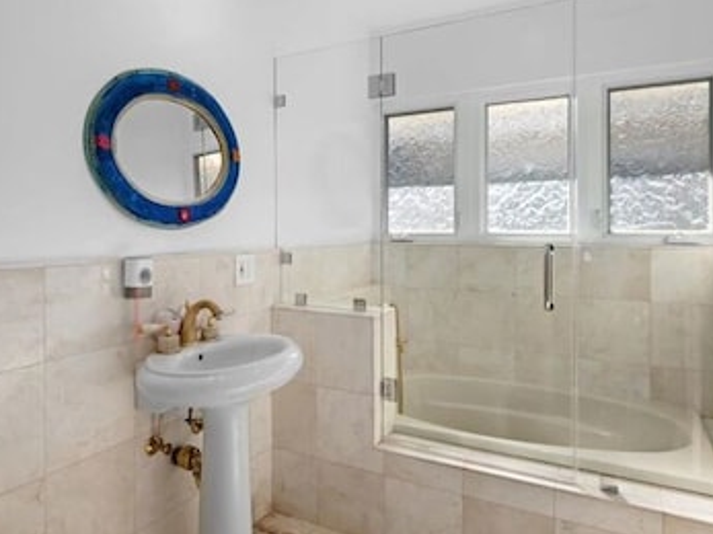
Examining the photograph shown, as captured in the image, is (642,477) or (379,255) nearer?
(642,477)

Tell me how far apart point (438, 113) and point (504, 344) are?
1.17 metres

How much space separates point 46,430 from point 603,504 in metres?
1.74

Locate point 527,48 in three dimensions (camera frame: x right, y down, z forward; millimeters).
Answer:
(731, -967, 2213)

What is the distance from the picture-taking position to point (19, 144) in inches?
49.4

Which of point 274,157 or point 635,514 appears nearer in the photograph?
point 635,514

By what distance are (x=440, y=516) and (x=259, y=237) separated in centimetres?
130

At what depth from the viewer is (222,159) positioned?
6.26 feet

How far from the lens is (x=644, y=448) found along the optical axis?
7.21 ft

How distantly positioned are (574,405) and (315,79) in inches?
72.7

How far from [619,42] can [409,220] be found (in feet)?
3.79

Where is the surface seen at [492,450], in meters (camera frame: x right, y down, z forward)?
(0.51, 0.71, 2.08)

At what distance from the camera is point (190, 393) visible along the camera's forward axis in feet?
4.57

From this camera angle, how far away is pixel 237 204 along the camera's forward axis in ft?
6.62

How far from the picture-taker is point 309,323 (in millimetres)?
2197

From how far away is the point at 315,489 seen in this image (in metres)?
2.20

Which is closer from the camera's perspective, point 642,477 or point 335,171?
point 642,477

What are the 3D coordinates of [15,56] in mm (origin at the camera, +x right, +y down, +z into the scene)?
(-917, -564, 1230)

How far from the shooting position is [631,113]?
90.1 inches

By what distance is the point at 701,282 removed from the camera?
2.33 meters

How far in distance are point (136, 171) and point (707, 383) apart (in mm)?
2473
